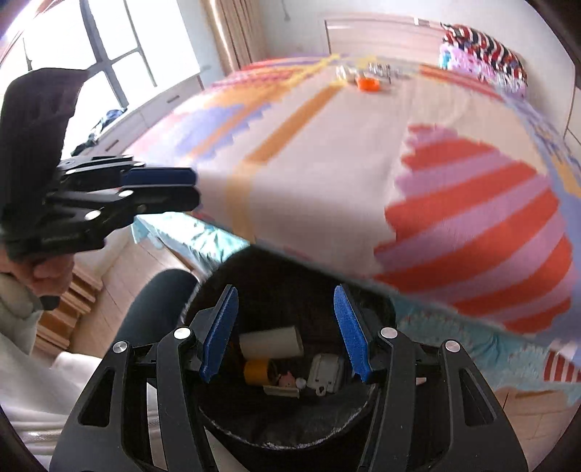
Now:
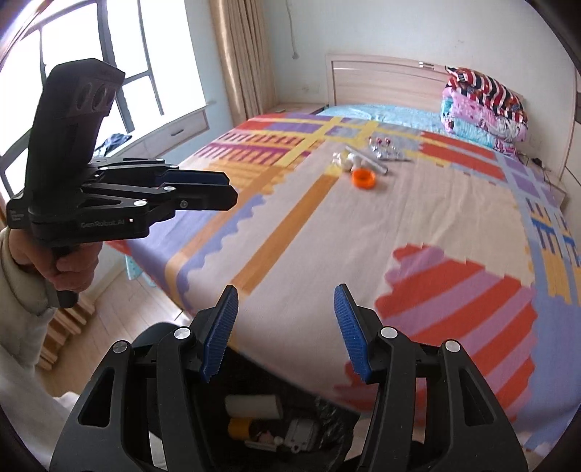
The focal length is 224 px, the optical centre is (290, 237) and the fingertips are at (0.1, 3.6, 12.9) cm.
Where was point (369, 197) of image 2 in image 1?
[375, 97]
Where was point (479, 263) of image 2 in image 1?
[492, 145]
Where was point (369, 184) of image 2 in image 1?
[374, 87]
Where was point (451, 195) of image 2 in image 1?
[454, 101]
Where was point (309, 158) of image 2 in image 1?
[312, 78]
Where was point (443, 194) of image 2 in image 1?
[446, 99]
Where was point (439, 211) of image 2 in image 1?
[445, 108]
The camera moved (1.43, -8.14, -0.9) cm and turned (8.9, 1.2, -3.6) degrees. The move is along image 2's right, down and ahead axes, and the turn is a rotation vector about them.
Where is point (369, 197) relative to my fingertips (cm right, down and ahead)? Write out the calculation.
Match in image 1: (375, 97)
Lens distortion: too large to triangulate
Depth ≈ 25.5 cm
Right of the camera ≈ 9.5 cm
Down from the camera ≈ -4.8 cm
Offset = (right, down, depth) - fingertips = (9.5, -4.8, 25.5) - (0.1, 3.6, 12.9) = (9.4, -8.4, 12.6) cm
Between the fingers? no
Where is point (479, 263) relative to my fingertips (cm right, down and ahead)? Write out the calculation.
Match in image 1: (492, 145)
Lens distortion: too large to triangulate
Depth ≈ 16.3 cm
Right of the camera ≈ 18.9 cm
Down from the camera ≈ 2.7 cm
Offset = (right, down, depth) - fingertips = (18.9, 2.7, 16.3) - (0.1, 3.6, 12.9) = (18.8, -0.9, 3.4) cm
Between the fingers? no
